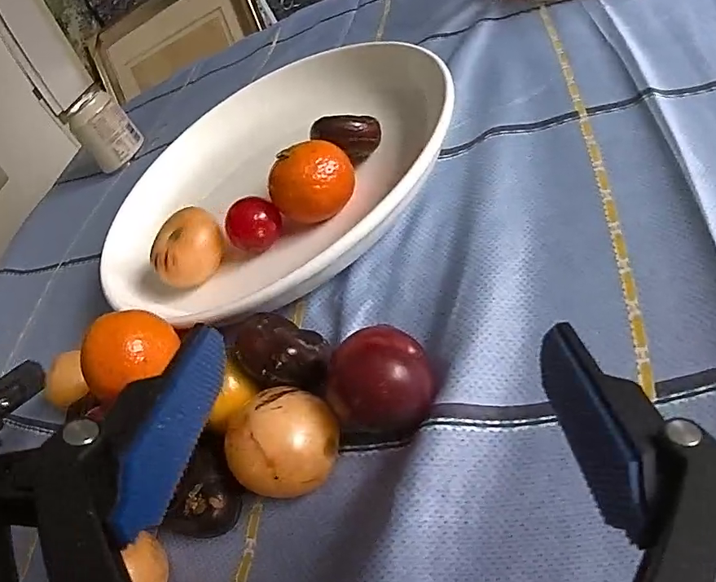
How long would a straight line from the tabletop seen at (713, 235) to the point at (32, 81) be?
About 173.9 cm, straight-line.
Report the depth value at the dark red plum seen at (380, 377).
Depth: 16.9 cm.
The tabletop seen at (713, 235) is how far from the camera?
Somewhere near 16.4 cm.
Range to the point at (683, 390)?
14.2 cm.
